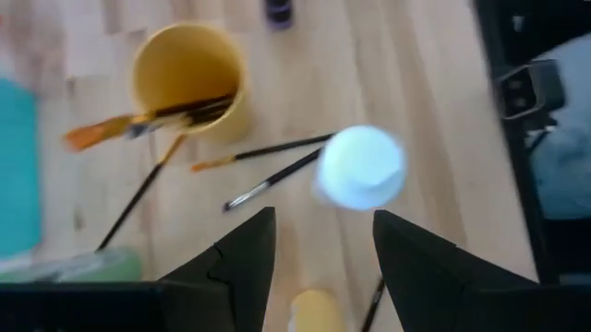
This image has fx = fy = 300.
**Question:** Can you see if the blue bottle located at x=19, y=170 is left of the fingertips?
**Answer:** yep

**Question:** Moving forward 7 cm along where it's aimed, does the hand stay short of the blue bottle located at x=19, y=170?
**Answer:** yep

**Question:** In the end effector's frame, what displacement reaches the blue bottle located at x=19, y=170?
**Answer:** 27.3 cm to the left, 4.1 cm down and 16.4 cm forward

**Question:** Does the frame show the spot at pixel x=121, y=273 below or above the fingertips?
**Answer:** below

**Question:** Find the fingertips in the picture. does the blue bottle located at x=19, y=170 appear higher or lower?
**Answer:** higher

